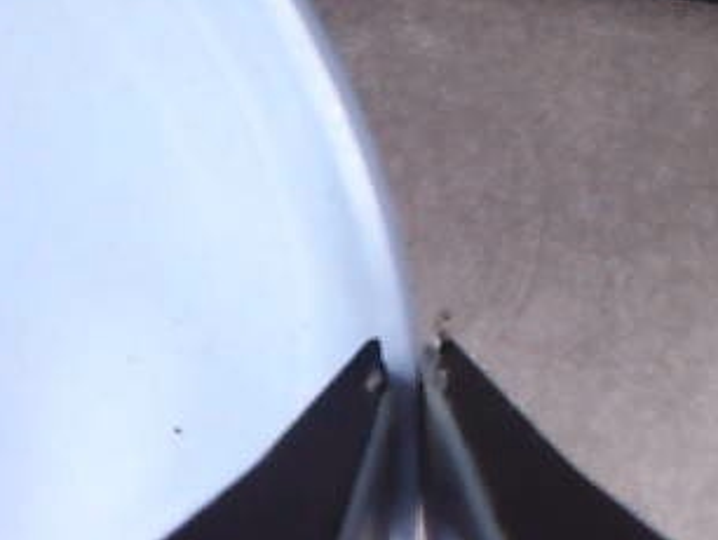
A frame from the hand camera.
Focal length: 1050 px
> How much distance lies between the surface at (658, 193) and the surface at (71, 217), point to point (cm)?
19.1 cm.
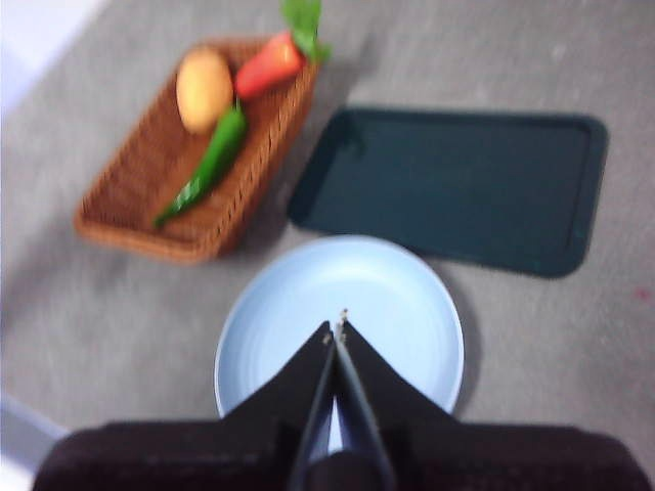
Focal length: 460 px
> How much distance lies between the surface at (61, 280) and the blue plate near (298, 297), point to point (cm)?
29.8 cm.
